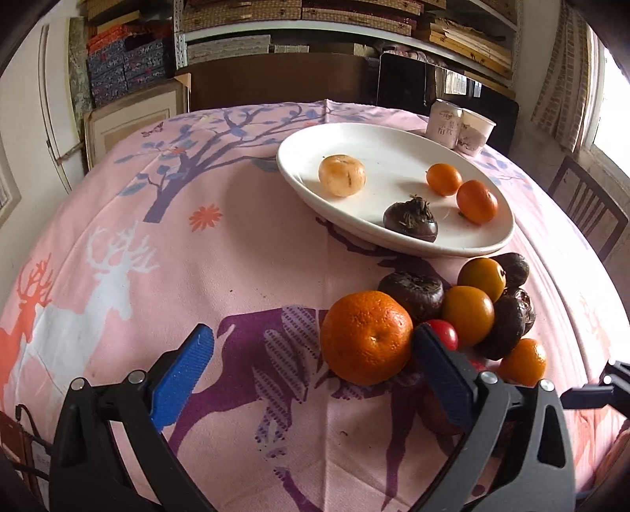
1. Leave the rightmost of the two items and take the other. Which one gets taken, the paper cup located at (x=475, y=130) or the pale yellow fruit located at (x=342, y=173)?
The pale yellow fruit.
2. If you cut the picture in two and binned the half without the dark fruit located at (x=418, y=294), which half, right or left, did you bin?
Left.
3. Pulled directly away from the camera, would the dark fruit located at (x=418, y=294) lead the way ahead of the paper cup?
No.
4. To list the paper cup after the large orange located at (x=366, y=329) when naming things across the image from one edge to the other, which edge, left or right, do you begin at?
Left.
5. Suppose a lens blur is added that grows stronger with distance from the camera. Which of the paper cup or the dark fruit located at (x=418, y=294) would be more blurred?
The paper cup.
